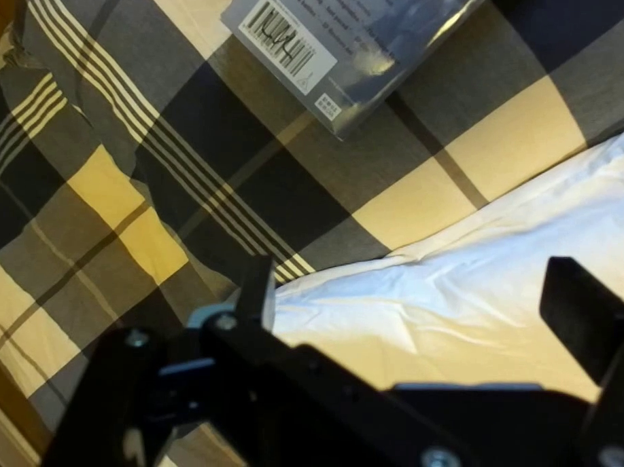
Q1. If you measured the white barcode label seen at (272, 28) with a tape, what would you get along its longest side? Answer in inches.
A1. Roughly 2.3 in at its longest.

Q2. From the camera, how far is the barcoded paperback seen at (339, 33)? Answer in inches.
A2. Depth: 11.5 in.

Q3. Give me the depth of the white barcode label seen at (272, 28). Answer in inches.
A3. It's about 11.7 in away.

